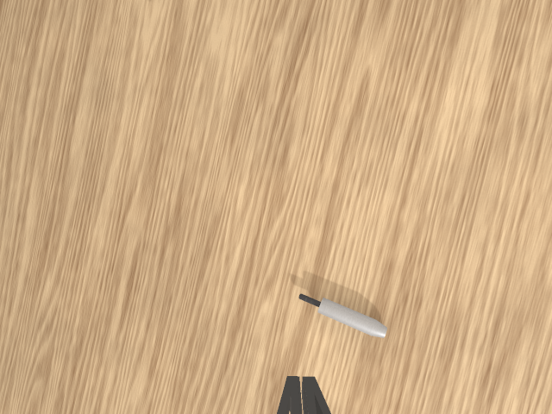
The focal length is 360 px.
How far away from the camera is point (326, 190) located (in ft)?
0.73

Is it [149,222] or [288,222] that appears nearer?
[288,222]

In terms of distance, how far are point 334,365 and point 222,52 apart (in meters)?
0.22

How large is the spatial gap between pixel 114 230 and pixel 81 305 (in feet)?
0.22

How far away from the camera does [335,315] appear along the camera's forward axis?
211 millimetres

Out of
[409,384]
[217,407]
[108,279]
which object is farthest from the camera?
[108,279]

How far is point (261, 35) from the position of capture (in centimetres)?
23.6

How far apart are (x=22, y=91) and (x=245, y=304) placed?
25.5 cm

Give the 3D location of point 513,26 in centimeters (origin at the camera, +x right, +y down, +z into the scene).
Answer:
(12.9, -9.8, 19.4)

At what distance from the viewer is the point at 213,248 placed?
24.5cm

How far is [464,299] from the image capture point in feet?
0.66

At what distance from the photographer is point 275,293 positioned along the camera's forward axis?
23.2 cm

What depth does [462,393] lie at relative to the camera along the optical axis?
200 mm

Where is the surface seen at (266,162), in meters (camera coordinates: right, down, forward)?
(-0.007, -0.029, 0.234)

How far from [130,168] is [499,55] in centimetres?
24.7

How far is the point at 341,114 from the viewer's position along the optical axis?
0.723ft

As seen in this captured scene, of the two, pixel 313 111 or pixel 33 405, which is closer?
pixel 313 111
